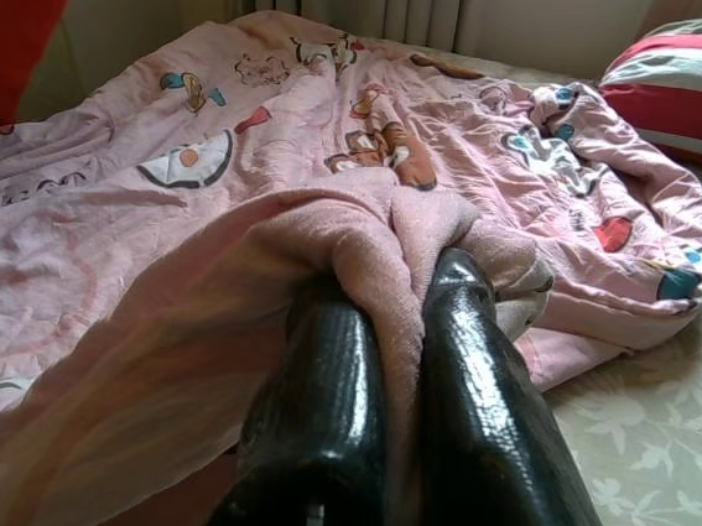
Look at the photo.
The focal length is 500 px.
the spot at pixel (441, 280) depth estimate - 0.076 meters
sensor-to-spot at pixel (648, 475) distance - 0.414 meters
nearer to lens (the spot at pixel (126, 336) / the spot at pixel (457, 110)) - the spot at pixel (126, 336)
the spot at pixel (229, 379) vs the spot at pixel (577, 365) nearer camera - the spot at pixel (229, 379)
